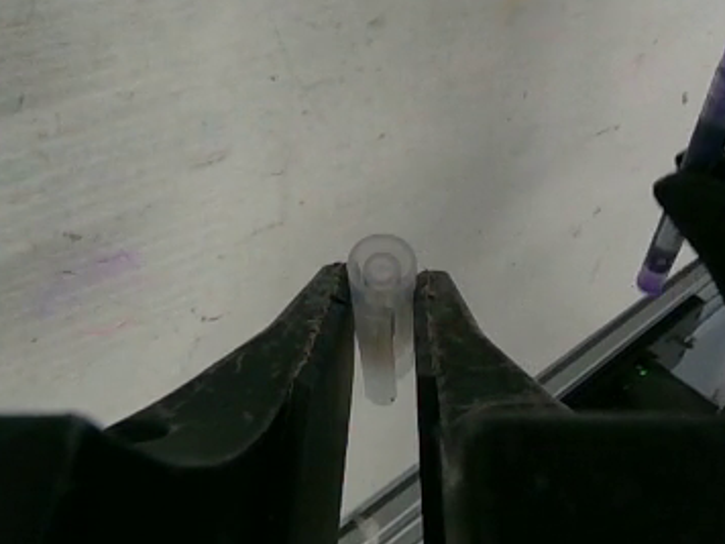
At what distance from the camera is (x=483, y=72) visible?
26.1cm

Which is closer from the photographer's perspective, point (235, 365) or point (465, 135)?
point (235, 365)

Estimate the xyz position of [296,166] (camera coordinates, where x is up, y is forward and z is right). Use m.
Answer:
(0.030, 0.226, -0.018)

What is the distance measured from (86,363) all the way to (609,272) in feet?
1.019

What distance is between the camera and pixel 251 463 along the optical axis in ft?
0.216

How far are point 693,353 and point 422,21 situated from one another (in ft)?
1.808

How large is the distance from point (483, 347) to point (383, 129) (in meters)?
0.149

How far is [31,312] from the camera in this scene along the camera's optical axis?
0.193 m

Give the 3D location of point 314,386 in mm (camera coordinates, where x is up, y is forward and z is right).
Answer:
(-13, 96, -5)

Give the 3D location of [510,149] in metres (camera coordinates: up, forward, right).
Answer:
(0.046, 0.299, 0.056)

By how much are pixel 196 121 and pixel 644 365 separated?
43.4 centimetres

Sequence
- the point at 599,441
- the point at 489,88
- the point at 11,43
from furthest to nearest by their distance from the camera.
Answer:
the point at 489,88
the point at 11,43
the point at 599,441

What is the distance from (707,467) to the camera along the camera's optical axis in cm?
3.3

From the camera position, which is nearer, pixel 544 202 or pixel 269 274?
pixel 269 274

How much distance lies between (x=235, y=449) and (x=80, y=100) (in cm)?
12.3

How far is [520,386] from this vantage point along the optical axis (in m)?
0.091

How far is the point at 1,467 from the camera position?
3.5 centimetres

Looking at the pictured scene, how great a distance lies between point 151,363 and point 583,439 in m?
0.209

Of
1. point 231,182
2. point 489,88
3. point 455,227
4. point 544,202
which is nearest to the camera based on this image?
point 231,182

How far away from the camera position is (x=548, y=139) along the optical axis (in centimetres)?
31.5

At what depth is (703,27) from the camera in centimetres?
35.8

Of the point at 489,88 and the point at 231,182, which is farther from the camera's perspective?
the point at 489,88

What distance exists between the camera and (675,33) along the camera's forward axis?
34.0cm
